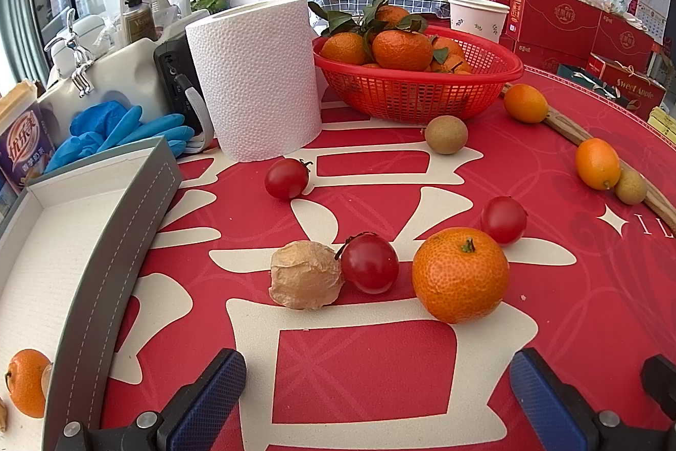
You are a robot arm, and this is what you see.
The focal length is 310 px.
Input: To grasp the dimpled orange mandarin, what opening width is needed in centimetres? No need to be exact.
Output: The dimpled orange mandarin: about 4 cm.
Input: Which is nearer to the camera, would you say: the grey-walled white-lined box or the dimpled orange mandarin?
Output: It looks like the dimpled orange mandarin is nearer.
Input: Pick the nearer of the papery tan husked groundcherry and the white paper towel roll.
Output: That's the papery tan husked groundcherry.
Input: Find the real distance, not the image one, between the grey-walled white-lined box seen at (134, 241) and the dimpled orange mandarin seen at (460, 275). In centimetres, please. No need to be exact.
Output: Looks like 15 cm.
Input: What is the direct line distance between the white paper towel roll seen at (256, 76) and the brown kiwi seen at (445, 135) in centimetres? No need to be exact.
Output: Around 11 cm, point to point.
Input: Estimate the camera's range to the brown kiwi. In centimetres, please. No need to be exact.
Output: The camera is 17 cm from the brown kiwi.
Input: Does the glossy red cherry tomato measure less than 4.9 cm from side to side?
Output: yes
